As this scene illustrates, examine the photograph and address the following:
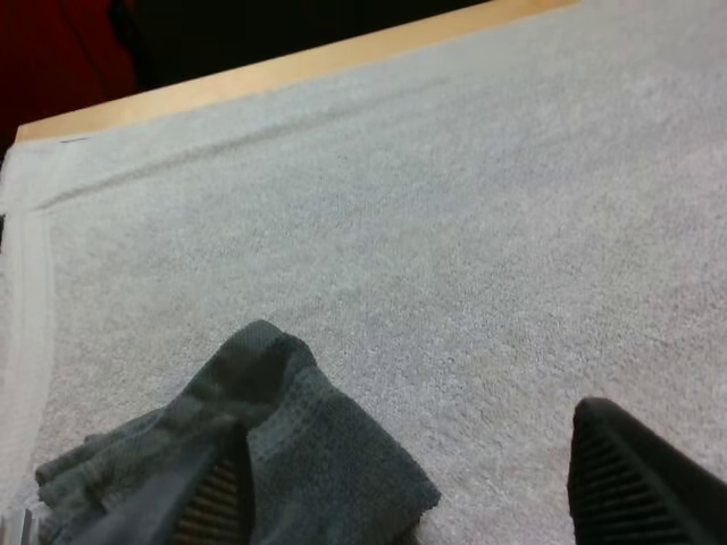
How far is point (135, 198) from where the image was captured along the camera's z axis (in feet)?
1.46

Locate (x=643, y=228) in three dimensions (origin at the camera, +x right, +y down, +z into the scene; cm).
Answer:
(13.2, -2.8, 34.7)

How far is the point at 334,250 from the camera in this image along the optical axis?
0.38 m

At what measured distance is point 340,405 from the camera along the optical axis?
0.29 m

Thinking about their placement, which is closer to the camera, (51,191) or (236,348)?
(236,348)

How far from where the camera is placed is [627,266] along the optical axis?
333mm

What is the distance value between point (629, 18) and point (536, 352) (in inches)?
11.47

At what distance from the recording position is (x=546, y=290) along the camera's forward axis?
1.096ft

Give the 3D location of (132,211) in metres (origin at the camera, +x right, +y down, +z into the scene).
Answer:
(-0.155, -0.046, 0.437)

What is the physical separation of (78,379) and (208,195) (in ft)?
0.46

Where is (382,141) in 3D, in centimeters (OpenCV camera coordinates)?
(0.2, -9.1, 44.0)

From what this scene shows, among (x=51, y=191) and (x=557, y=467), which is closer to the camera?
(x=557, y=467)

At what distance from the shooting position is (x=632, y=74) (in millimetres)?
437

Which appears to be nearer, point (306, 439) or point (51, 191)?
point (306, 439)

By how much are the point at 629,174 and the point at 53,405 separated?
12.64 inches

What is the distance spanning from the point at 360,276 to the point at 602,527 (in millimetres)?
278

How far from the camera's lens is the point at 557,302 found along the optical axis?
1.076ft

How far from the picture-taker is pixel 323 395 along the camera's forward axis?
0.29 m

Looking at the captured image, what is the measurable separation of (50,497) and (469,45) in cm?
38.6

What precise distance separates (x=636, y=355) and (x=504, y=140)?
0.557ft

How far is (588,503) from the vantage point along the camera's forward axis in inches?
3.78
